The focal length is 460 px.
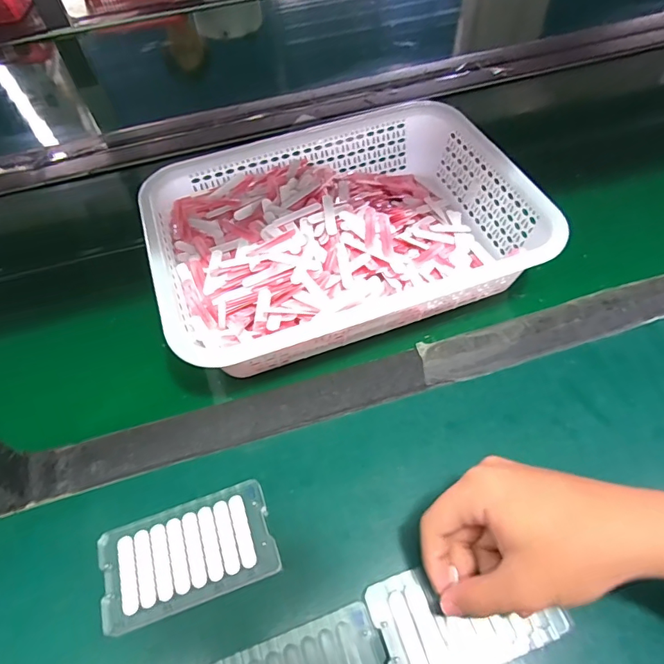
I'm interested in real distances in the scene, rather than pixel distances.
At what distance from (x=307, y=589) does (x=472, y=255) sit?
0.351 metres

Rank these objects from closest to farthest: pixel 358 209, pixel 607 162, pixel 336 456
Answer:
pixel 336 456 < pixel 358 209 < pixel 607 162

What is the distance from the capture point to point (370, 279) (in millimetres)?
432

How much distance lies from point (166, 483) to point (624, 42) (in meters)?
0.922

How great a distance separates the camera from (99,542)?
0.344 metres

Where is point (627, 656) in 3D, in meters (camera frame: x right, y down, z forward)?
(0.189, 0.208, 0.298)

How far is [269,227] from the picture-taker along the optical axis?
46.0 centimetres

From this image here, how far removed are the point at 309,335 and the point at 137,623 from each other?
0.240m

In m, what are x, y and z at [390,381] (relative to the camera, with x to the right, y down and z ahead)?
(0.052, 0.045, 0.418)

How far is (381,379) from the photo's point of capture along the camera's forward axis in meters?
0.419

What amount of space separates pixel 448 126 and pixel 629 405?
0.345 m

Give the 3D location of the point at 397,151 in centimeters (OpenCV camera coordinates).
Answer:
(8.0, -21.8, 56.2)

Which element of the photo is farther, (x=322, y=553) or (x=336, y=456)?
(x=336, y=456)

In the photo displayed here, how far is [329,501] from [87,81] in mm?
1077

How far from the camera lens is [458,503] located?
28.0 cm

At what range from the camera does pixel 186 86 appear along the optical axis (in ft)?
6.747

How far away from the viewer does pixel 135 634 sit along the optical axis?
0.313 metres

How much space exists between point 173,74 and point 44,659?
2.203 meters

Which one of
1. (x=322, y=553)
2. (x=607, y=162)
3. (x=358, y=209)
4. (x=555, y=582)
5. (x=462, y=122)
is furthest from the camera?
(x=607, y=162)

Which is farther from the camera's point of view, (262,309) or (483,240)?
(483,240)

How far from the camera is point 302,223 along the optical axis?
1.471ft

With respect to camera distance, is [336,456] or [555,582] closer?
[555,582]

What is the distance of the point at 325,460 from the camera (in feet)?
1.239
